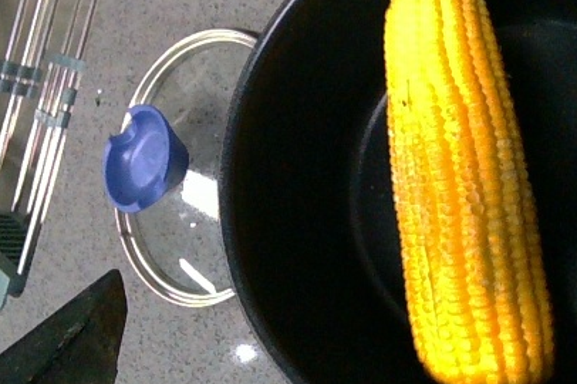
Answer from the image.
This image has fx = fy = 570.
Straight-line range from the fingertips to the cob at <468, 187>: 4 in.
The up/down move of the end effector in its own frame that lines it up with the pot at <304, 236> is 3 in down.
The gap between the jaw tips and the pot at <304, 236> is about 6 in.
